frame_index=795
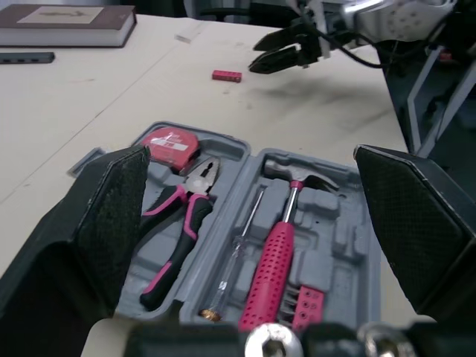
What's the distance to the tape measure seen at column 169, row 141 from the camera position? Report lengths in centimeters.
approximately 29.7 centimeters
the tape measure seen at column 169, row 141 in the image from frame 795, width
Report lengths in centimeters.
approximately 5.6 centimeters
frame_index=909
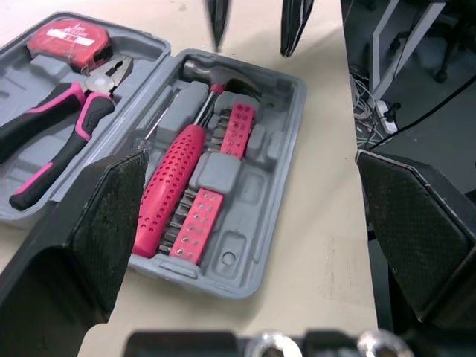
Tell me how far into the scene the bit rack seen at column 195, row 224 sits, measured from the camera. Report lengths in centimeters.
approximately 17.0 centimeters
